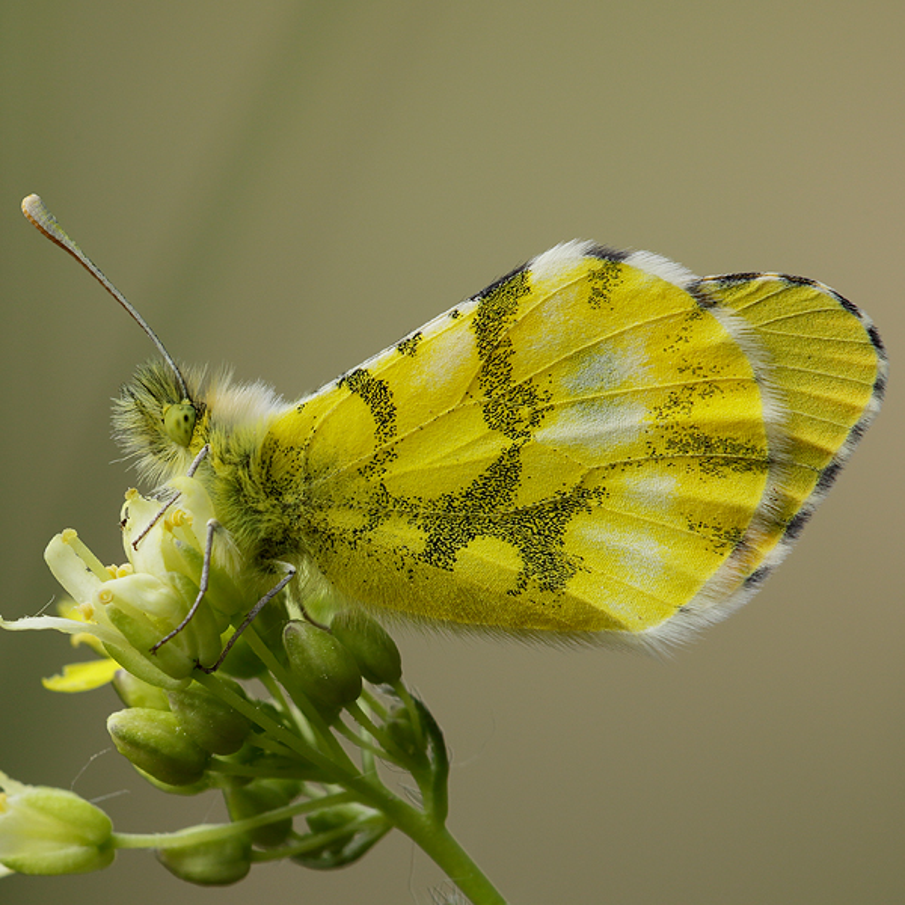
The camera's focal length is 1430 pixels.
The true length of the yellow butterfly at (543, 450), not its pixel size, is 2.4 cm.
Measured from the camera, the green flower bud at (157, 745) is 4.3 cm away.
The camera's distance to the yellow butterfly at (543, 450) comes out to 4.8 cm.
